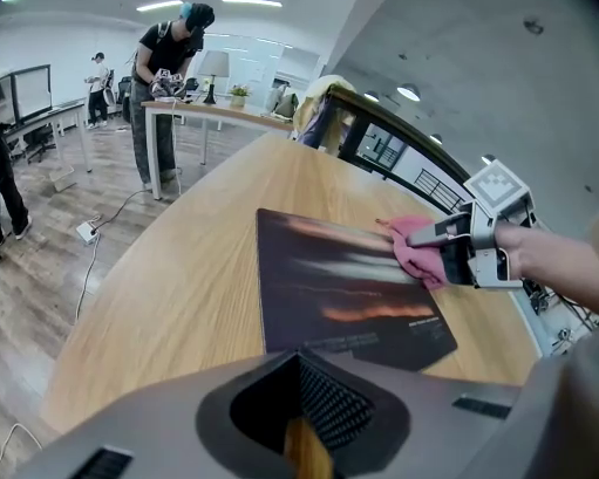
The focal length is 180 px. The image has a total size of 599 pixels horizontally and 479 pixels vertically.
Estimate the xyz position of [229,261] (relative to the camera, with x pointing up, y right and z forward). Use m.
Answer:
(-0.018, -0.059, 0.139)

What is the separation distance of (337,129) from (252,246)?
32.96 inches

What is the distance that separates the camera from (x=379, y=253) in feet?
0.77

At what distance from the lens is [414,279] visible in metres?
0.22

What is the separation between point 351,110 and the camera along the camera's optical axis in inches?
25.44

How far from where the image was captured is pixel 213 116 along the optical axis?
0.90 metres

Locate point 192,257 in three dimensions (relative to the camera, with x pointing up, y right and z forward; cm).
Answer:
(-1.3, -8.7, 13.0)

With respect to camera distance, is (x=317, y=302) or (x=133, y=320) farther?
(x=317, y=302)

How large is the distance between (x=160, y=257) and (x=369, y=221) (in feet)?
1.02

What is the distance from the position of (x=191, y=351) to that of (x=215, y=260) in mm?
74

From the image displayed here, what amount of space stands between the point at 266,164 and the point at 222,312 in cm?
31.1

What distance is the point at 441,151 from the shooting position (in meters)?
0.68

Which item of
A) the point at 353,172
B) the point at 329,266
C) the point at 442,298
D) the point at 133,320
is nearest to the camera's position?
the point at 133,320

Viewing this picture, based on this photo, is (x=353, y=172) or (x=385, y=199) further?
(x=353, y=172)

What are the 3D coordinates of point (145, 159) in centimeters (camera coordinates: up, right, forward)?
(67.6, -120.0, 108.3)

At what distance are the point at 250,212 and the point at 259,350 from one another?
15.1 centimetres

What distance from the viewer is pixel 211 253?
0.14m

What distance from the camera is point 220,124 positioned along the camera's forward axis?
131.81 inches

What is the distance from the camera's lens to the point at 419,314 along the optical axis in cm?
17.2

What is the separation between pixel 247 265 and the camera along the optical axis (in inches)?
5.64

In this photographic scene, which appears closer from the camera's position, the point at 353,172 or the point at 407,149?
the point at 353,172

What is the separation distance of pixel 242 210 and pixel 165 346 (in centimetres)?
15.7

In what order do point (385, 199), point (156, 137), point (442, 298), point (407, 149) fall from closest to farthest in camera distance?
1. point (442, 298)
2. point (385, 199)
3. point (156, 137)
4. point (407, 149)
